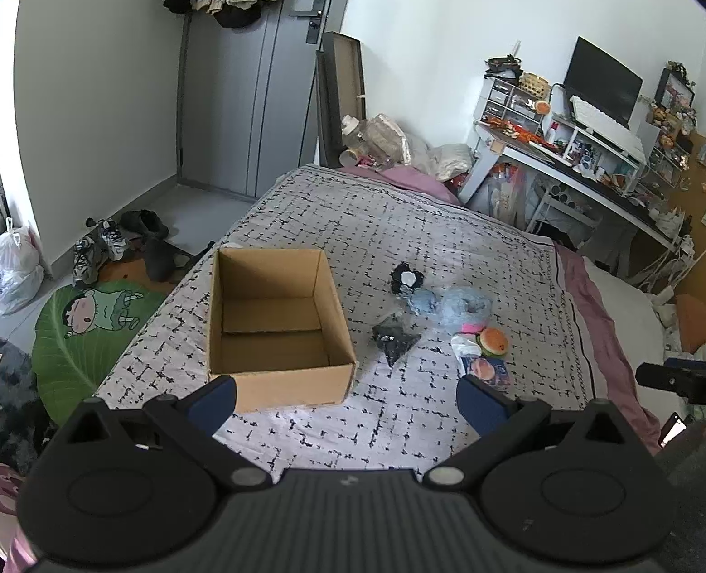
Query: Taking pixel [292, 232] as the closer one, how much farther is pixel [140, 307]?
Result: Roughly 32.7 cm.
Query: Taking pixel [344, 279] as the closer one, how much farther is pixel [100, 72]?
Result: Roughly 22.9 cm.
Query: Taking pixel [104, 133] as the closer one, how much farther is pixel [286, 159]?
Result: Roughly 48.3 cm.
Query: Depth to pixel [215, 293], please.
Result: Roughly 39.7 cm.
